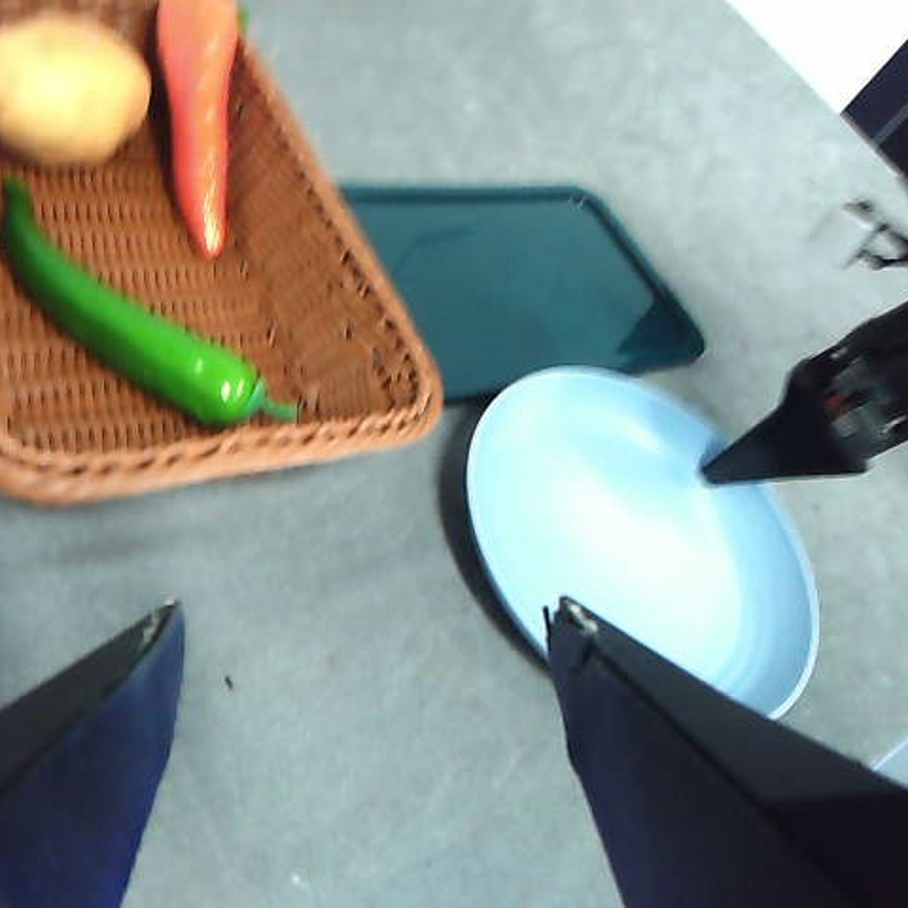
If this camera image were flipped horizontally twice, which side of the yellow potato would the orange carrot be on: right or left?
right
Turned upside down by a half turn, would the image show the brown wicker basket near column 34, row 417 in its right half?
yes
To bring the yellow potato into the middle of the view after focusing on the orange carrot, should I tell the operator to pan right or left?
left
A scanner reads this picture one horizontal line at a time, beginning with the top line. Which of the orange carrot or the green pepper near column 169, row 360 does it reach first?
the orange carrot
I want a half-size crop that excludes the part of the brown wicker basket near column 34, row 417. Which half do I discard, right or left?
left
